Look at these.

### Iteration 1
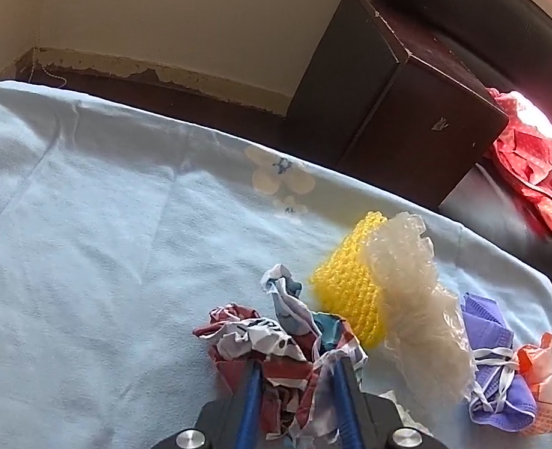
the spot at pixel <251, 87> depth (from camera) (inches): 46.7

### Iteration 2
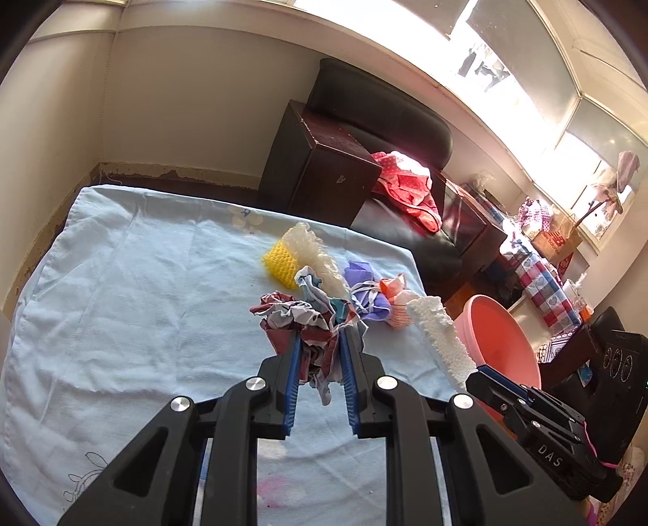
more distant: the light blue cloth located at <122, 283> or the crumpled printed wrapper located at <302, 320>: light blue cloth
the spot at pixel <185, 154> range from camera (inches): 40.1
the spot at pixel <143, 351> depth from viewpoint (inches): 6.3
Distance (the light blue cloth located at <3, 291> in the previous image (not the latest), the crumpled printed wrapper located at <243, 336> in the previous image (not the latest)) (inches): 4.7
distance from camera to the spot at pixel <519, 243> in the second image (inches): 47.3
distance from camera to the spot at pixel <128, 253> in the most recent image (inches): 8.3
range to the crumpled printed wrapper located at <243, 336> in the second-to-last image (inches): 4.7
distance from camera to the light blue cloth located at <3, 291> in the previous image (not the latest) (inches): 5.4
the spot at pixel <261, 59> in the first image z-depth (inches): 43.8
